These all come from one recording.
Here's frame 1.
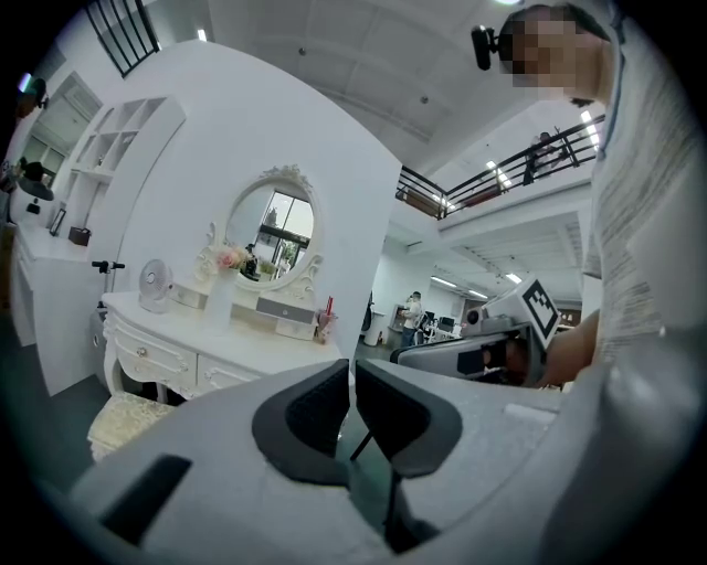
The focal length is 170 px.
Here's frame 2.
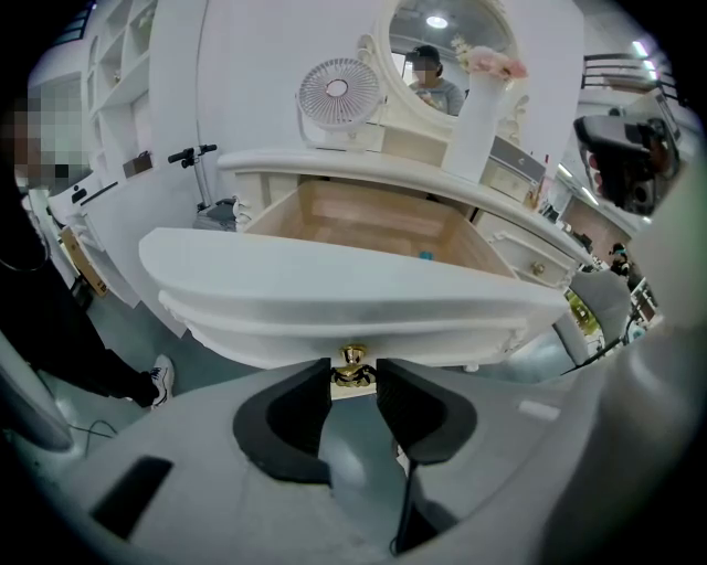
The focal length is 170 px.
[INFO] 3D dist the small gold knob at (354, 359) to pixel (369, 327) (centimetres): 2.5
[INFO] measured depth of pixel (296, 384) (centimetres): 7.0
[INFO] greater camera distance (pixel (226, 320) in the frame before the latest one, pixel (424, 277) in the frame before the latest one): pixel (424, 277) in the frame before the latest one
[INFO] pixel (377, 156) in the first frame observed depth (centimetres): 102.1
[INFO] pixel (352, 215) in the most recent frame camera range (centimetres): 32.2
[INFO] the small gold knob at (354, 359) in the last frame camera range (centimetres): 10.8
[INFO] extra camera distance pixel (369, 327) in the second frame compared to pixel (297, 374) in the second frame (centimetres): 2.6
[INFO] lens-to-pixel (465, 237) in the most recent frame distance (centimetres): 25.8
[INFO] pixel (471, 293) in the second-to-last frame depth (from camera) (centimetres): 453.8
